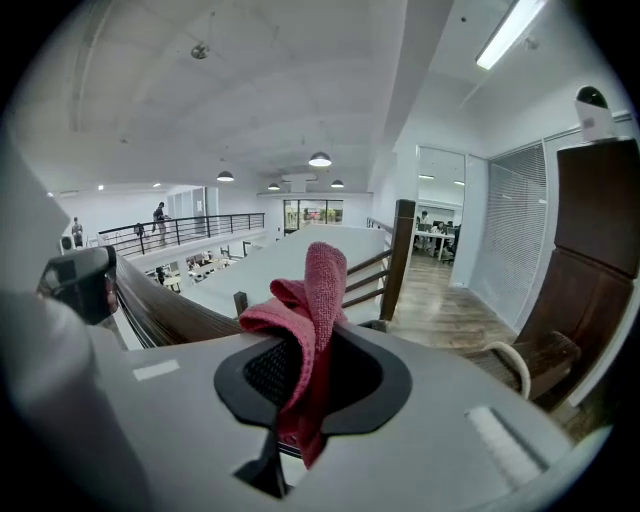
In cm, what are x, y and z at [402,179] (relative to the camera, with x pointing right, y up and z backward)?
(118.7, 102.2, -186.5)

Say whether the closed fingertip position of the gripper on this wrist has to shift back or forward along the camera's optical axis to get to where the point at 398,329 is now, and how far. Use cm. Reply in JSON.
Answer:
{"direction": "forward", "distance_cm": 112.0}

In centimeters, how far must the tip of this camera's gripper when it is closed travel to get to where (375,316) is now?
152.3

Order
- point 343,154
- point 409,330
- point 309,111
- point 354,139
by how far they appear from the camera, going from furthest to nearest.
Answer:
1. point 343,154
2. point 354,139
3. point 309,111
4. point 409,330

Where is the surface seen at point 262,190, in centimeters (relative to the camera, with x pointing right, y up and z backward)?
(-276.7, 298.3, -684.2)

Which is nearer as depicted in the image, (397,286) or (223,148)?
(397,286)

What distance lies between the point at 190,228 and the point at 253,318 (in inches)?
229.75

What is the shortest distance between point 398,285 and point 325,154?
9.011ft

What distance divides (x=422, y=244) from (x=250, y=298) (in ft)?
15.50

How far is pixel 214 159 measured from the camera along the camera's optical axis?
3.87 meters

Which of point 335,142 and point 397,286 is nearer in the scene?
point 397,286

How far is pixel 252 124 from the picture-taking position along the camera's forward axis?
2.73 m

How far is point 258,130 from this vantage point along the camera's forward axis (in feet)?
9.81

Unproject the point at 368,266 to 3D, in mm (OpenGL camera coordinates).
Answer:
(454, -140, -1340)

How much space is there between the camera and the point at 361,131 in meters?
2.98

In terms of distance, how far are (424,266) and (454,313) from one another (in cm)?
171.1

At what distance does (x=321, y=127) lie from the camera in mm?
2968

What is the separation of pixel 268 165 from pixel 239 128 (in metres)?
2.35

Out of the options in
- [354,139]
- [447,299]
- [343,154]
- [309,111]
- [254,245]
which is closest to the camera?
[447,299]

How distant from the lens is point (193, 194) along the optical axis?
198.59 inches

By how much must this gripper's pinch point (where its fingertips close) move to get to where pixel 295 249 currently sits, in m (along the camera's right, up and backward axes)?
(-0.234, 0.072, -1.425)

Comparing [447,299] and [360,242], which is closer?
[360,242]

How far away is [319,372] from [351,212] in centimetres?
652.3

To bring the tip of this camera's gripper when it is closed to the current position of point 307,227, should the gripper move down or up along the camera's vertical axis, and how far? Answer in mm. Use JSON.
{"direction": "up", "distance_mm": 285}

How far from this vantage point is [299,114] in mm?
2520

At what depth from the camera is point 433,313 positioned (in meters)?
1.40

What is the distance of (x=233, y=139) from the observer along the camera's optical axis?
3.19 meters
